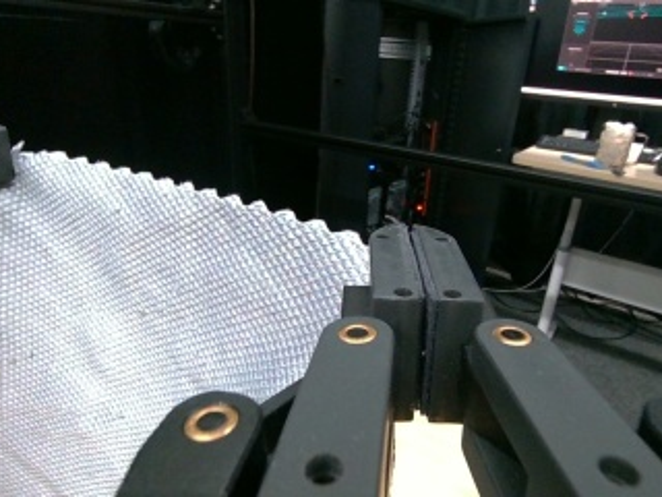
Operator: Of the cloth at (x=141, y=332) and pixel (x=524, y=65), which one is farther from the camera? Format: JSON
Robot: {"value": "pixel (x=524, y=65)"}
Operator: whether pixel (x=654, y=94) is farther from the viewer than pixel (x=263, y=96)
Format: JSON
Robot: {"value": false}
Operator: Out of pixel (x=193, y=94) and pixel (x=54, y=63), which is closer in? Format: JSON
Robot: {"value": "pixel (x=54, y=63)"}
